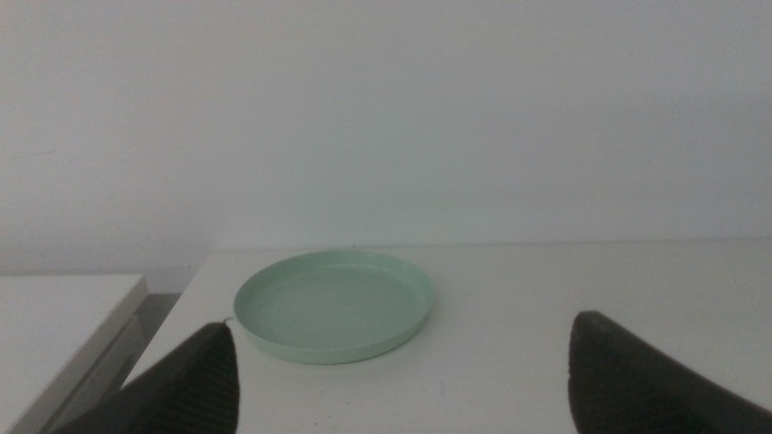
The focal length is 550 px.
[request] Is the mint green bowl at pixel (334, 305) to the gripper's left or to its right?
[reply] left
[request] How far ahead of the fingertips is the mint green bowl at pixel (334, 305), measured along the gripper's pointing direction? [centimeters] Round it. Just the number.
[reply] 37
